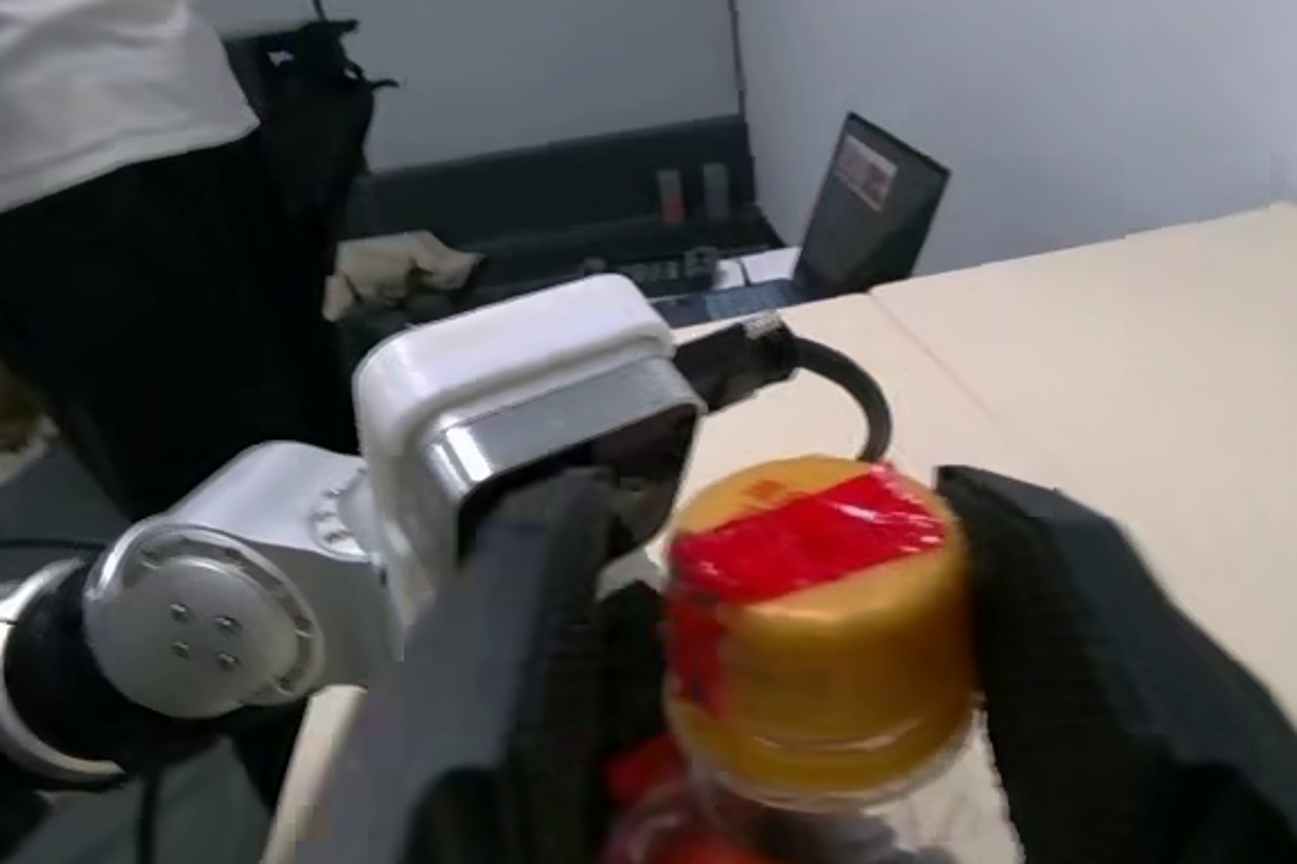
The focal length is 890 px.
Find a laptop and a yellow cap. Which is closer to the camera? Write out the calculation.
Laptop: pixel (874, 199), depth ≈ 92.5 cm
Yellow cap: pixel (819, 626), depth ≈ 8.3 cm
Compare the depths: 8.3 < 92.5
Closer to the camera: yellow cap
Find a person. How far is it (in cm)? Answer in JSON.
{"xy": [109, 73], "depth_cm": 77.8}
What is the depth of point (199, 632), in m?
0.231
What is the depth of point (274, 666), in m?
0.236
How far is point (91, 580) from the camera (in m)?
0.233
